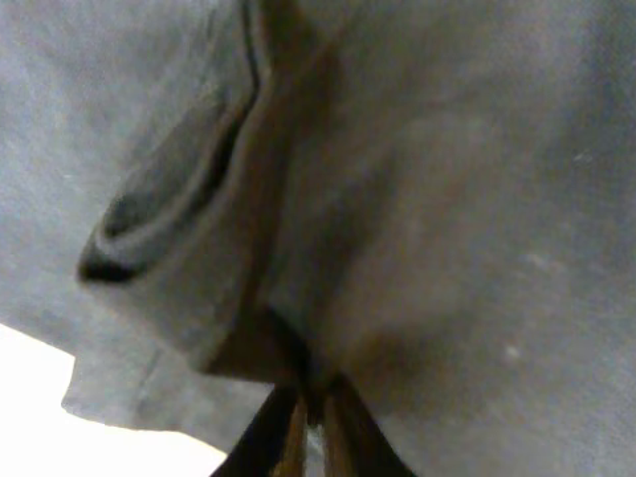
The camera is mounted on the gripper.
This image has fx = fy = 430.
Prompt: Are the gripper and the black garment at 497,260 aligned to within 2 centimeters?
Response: No.

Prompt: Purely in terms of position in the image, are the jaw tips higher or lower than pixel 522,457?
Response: Higher.

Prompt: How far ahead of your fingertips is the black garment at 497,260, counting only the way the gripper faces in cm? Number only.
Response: 1.0

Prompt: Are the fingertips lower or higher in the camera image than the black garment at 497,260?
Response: Lower.

